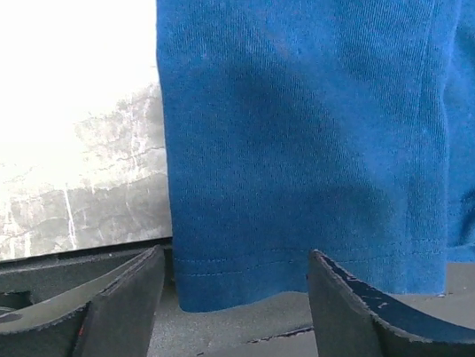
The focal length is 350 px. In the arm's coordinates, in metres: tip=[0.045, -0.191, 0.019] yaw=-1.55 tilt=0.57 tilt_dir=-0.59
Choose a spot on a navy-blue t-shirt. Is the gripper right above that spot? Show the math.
Navy-blue t-shirt: pixel (358, 130)
Going straight down, the gripper lands at: (233, 255)
Error right in the picture ≈ 0.052 m
Error up in the picture ≈ 0.051 m
Picture right, in the arm's axes = (cos(yaw), sin(yaw)) = (cos(-1.55), sin(-1.55)) = (0.021, -1.000)
Picture up, in the arm's axes = (-sin(yaw), cos(yaw)) = (1.000, 0.021)
Move = error right · picture right + error up · picture up = 0.052 · (0.021, -1.000) + 0.051 · (1.000, 0.021) = (0.052, -0.051) m
Target = tip + move = (0.045, -0.191) + (0.052, -0.051) = (0.097, -0.242) m
Distance to move = √(0.052² + (-0.051)²) = 0.073 m
Lined up (within 0.02 m)? 0.073 ≥ 0.02, so no
